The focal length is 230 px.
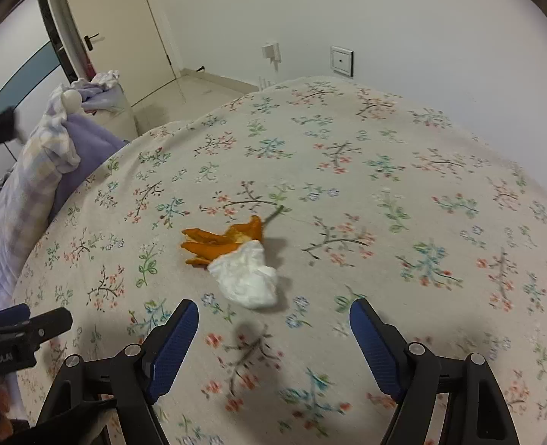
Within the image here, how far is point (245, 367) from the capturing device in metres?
0.122

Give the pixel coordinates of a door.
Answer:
[121, 37]

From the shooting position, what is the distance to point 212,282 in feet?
0.530

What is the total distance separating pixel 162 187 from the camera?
0.237 m

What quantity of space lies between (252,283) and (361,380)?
0.089m

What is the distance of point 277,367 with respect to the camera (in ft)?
0.392

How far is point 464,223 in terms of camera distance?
0.157 meters

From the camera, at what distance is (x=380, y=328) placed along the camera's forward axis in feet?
0.265

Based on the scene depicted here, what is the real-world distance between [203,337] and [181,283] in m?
0.047

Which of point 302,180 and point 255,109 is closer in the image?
point 302,180

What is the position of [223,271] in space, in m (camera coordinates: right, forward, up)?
(-0.032, 0.146, -0.031)

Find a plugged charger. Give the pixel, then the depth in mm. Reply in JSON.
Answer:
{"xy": [272, 52], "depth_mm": 780}

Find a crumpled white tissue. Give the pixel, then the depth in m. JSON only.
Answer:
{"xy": [248, 277], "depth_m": 0.140}

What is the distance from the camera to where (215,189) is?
22.6 cm

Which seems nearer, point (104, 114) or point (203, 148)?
point (203, 148)

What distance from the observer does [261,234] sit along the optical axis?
0.160 metres

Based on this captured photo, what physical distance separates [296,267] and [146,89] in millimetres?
2691

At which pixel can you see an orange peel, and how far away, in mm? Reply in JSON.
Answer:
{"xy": [222, 245], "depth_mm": 165}

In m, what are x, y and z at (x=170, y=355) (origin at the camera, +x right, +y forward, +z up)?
(-0.040, 0.073, -0.050)

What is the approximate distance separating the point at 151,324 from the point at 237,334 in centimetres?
7.1

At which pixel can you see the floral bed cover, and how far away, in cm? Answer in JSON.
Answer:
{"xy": [388, 201], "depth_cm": 18.6}

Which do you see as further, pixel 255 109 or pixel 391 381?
pixel 255 109

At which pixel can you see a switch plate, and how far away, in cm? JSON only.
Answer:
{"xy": [341, 61], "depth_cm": 56.1}
